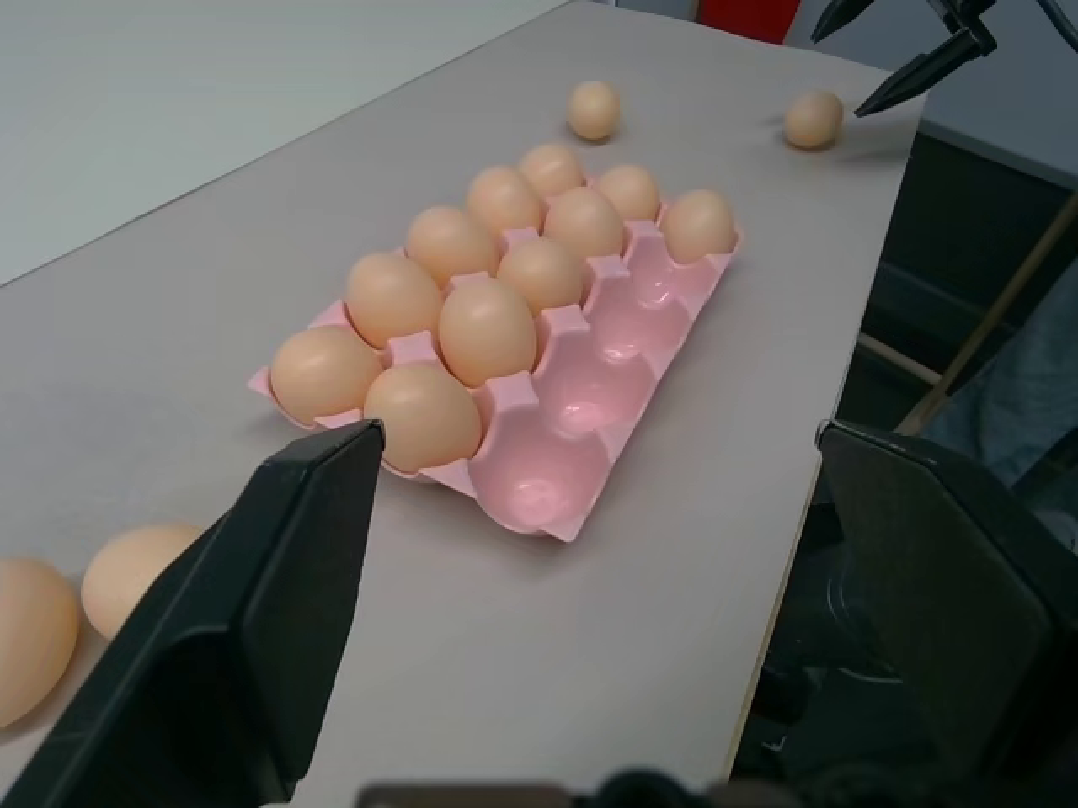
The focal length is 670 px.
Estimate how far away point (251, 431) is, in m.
0.264
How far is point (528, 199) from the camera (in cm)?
33.0
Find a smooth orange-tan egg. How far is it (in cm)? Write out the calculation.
Pixel: (324, 369)
Edge pixels: (272, 387), (377, 355)
Size in pixels = sqrt((377 - 272)^2 + (387 - 355)^2) = 110 px
Physical size: about 3.9 cm
Depth = focal length * physical size / size in pixels = 670 * 3.9 / 110 = 23.8 cm
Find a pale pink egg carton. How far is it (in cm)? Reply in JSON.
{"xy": [560, 421], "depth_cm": 26.9}
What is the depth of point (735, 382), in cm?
30.9
